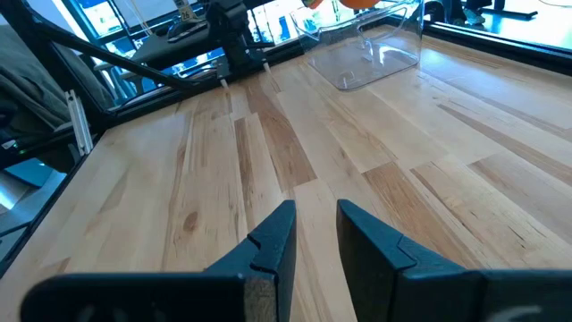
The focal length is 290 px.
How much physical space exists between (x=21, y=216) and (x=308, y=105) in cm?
49.5

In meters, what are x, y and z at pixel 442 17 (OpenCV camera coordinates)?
(0.309, -0.297, 0.589)

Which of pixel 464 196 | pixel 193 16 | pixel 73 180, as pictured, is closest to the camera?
pixel 464 196

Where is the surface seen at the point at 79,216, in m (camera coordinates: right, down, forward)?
(-0.307, 0.078, 0.414)

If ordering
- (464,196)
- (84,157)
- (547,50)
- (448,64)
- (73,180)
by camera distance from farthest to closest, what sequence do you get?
(84,157)
(73,180)
(448,64)
(547,50)
(464,196)

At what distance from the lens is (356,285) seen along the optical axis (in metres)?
0.083

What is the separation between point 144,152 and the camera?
0.523 metres

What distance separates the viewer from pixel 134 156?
522 millimetres

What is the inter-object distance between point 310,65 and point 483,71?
0.329m

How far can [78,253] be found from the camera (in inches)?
13.60

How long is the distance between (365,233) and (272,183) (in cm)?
26.8

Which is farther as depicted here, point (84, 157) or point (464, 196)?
point (84, 157)

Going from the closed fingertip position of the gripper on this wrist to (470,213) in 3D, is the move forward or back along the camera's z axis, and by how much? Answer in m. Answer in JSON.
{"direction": "forward", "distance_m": 0.126}

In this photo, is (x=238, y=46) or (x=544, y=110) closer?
(x=544, y=110)

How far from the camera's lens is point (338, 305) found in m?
0.209

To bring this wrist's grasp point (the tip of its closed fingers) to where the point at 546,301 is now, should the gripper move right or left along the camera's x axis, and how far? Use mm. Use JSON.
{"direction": "right", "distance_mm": 20}

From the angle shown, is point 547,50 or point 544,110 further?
point 547,50

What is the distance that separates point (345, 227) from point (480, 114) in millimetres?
319

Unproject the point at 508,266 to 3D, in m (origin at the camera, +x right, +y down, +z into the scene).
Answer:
(0.147, 0.072, 0.195)

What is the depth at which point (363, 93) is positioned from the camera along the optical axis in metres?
0.452

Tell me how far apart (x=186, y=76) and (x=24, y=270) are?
1.662 feet

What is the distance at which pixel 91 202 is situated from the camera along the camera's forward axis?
17.09 inches

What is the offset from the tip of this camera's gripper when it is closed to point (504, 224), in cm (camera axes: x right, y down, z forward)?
(15.2, 2.9, 11.1)

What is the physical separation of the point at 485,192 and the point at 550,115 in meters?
0.134

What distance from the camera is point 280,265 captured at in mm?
60

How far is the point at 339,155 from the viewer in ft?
1.140

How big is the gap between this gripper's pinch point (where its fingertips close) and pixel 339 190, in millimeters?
196
